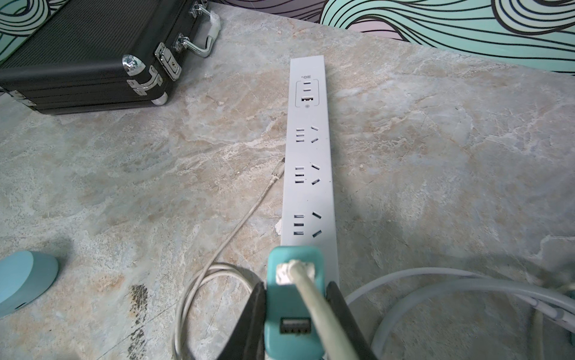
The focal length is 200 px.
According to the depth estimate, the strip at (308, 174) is 19 centimetres from the camera.
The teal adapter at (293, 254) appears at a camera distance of 8 centimetres.
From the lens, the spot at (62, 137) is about 29 centimetres away.
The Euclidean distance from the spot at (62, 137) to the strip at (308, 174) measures 36 centimetres.
